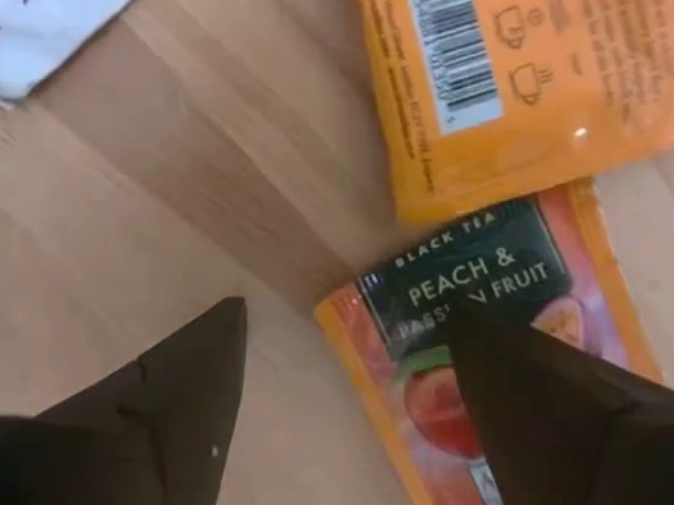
Going sideways, which direction moves the gripper toward the orange sachet near (539, 70): right or left? right
Tell me: does a rightward step of the gripper take it away from the white sachet near (8, 2)? Yes.
